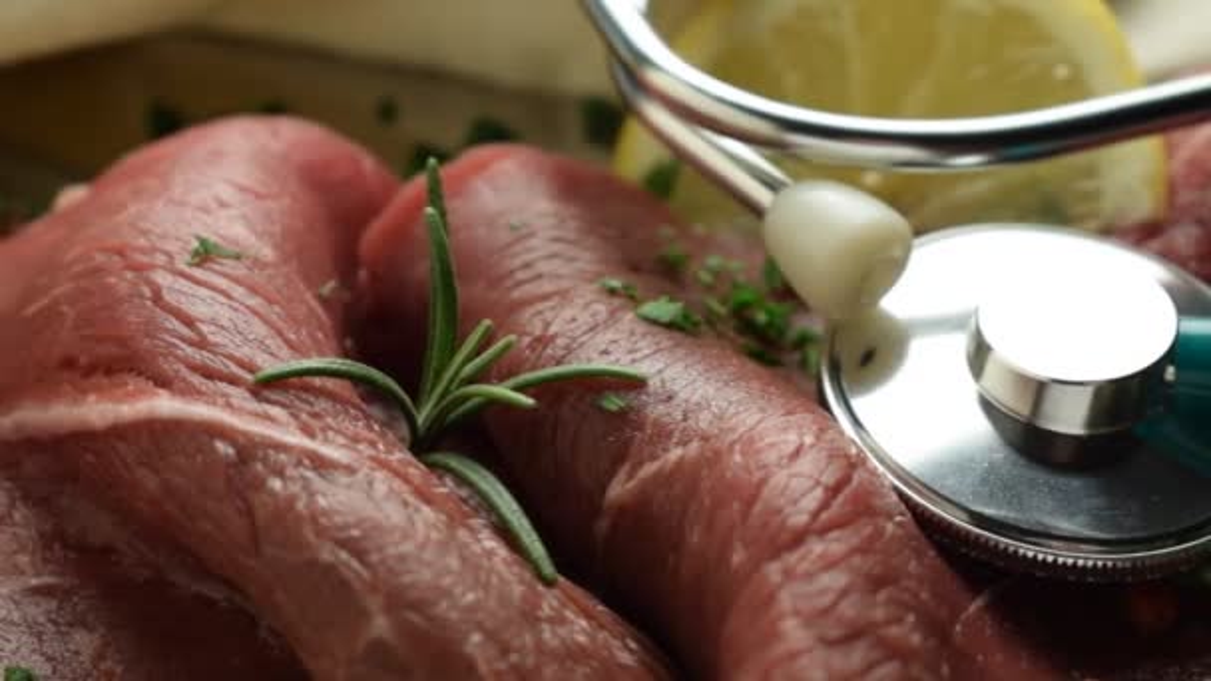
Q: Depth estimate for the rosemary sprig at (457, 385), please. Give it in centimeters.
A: About 22.3 cm.
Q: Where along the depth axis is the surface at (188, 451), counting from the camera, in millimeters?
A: About 207 mm.
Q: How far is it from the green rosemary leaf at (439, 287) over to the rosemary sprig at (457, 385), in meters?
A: About 0.011 m.
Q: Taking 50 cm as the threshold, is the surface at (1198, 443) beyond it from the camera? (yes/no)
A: No.
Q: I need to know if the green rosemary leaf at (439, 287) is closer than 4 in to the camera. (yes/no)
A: No.
